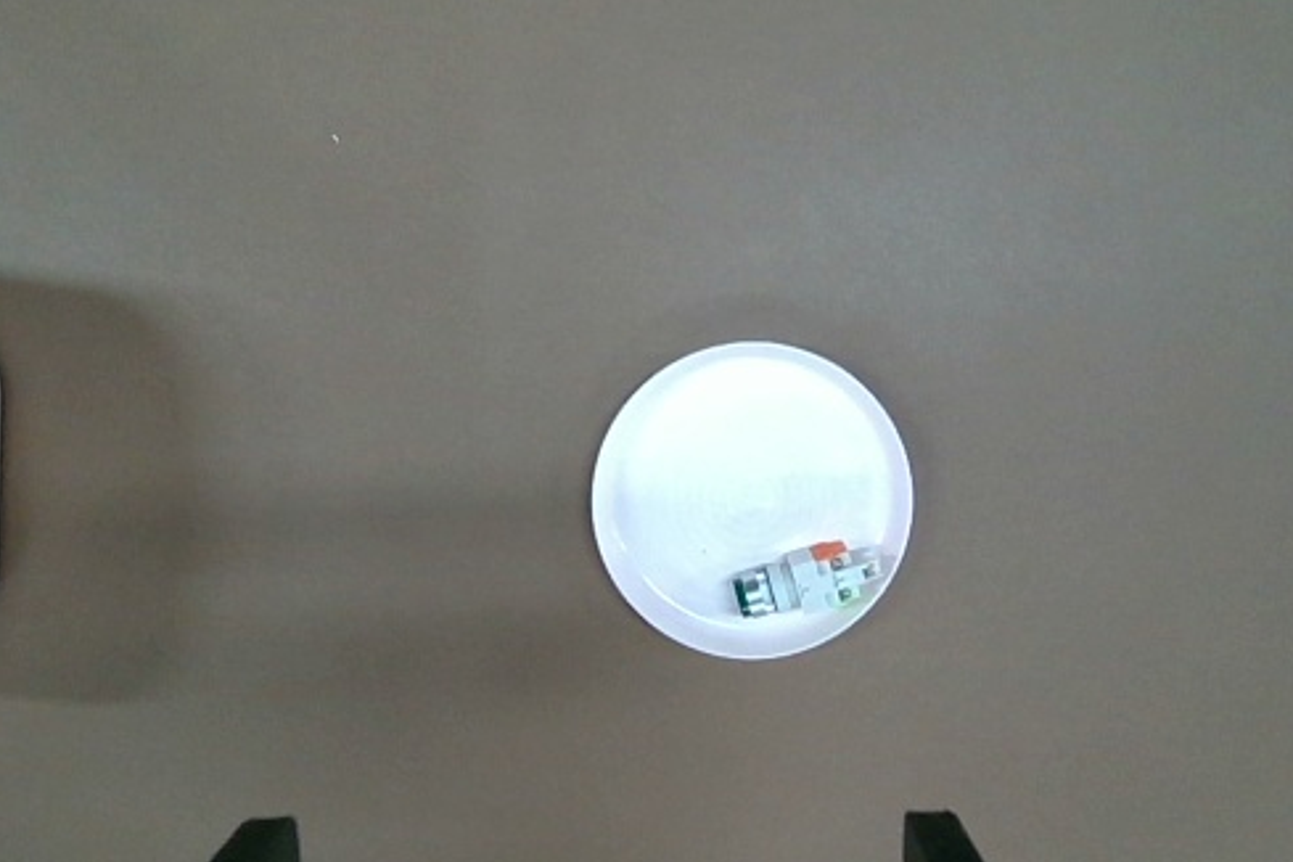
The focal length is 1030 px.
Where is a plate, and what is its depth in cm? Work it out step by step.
Position in the image: (749, 456)
Edge pixels: (593, 501), (910, 501)
Span in the image = 910 − 593 = 317 px
Physical span ≈ 18.4 cm
Distance from the camera = focal length × physical span / span in the image = 1030 × 18.4 / 317 = 59.8 cm
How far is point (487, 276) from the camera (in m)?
0.598
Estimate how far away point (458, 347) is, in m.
0.603
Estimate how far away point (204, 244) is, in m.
0.601
